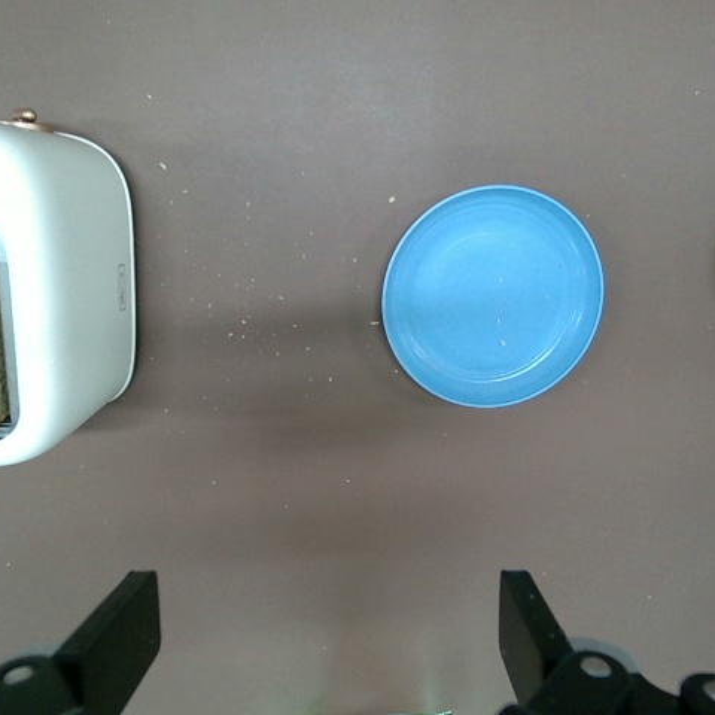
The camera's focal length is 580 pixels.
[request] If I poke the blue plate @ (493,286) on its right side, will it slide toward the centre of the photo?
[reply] yes
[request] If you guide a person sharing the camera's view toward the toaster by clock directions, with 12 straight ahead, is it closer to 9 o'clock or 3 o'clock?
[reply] 9 o'clock
